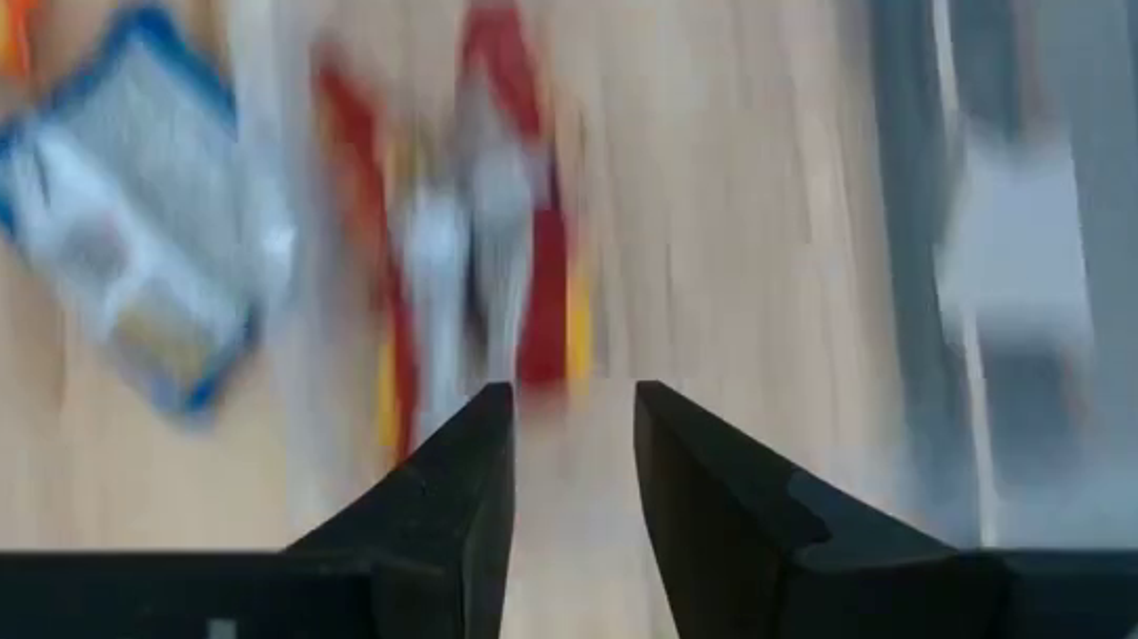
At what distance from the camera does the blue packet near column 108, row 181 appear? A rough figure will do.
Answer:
29 centimeters
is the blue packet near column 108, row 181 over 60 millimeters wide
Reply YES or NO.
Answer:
YES
